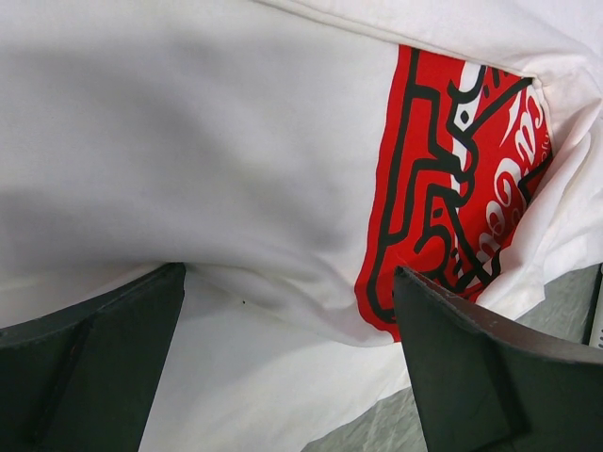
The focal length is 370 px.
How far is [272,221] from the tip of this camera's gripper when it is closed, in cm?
3.1

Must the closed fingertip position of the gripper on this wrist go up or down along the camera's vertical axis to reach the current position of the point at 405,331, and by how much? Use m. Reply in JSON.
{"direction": "down", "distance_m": 0.019}

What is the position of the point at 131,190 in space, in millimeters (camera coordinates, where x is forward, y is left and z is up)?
(134, 62, 14)

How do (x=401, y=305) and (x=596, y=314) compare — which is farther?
(x=596, y=314)

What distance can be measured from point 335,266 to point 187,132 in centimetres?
10.4

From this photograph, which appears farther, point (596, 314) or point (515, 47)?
point (596, 314)

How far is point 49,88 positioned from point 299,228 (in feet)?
0.366

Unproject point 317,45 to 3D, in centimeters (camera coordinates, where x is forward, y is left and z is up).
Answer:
(16.1, -0.8, 8.0)

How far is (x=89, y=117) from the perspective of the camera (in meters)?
0.121

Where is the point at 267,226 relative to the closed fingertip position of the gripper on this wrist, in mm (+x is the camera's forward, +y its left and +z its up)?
(21, 9, 19)

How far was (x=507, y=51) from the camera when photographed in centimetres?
22.9

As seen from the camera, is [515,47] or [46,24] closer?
[46,24]

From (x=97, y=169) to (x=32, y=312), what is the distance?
0.054 meters

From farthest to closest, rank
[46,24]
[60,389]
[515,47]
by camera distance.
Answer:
[515,47] → [46,24] → [60,389]

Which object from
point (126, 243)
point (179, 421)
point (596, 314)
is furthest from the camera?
point (596, 314)

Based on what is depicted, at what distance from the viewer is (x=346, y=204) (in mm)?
193

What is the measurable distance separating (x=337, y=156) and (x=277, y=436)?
160 millimetres

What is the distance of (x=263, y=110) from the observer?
0.155 metres

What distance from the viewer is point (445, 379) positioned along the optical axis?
0.309 feet

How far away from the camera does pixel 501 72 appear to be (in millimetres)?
240

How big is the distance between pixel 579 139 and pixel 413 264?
0.178 metres

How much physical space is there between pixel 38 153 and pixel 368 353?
205 millimetres

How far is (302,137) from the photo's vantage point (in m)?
0.168

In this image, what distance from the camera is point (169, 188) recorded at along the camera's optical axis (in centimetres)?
14.1

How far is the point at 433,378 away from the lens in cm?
10.2

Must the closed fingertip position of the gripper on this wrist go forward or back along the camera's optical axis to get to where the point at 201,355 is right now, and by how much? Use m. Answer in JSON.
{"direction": "forward", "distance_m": 0.019}

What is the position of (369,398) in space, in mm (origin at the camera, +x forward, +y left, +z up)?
(251, -48, -117)
